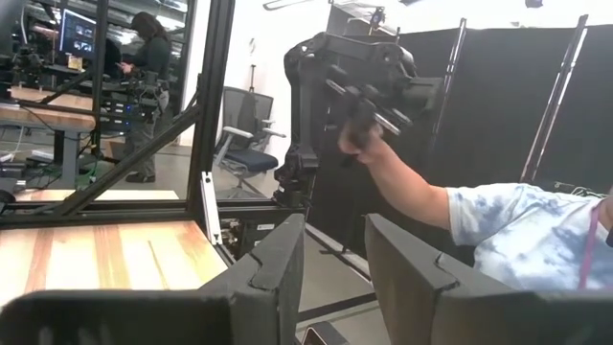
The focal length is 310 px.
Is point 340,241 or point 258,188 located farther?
point 258,188

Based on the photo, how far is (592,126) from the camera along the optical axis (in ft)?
4.320

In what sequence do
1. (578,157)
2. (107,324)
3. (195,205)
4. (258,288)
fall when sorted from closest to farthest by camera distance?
(107,324) → (258,288) → (195,205) → (578,157)

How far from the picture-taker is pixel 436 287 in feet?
0.198

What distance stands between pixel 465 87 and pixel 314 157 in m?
1.367

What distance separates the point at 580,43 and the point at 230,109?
95.30 inches

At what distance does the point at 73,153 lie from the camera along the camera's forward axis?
162.2 centimetres

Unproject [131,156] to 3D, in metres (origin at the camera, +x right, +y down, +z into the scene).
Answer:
(-0.317, -0.034, 0.553)

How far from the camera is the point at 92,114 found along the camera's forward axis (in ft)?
5.531

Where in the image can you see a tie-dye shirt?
(518,230)

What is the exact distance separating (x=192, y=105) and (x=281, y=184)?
299 millimetres

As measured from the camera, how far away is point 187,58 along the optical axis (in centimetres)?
363.0

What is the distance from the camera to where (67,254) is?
449 mm

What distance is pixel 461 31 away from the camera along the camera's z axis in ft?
5.757

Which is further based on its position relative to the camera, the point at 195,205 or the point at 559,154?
the point at 559,154

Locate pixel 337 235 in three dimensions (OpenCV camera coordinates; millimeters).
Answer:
(241, 496, 2574)

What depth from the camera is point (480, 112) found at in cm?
165.7

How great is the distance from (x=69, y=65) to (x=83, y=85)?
1.152m
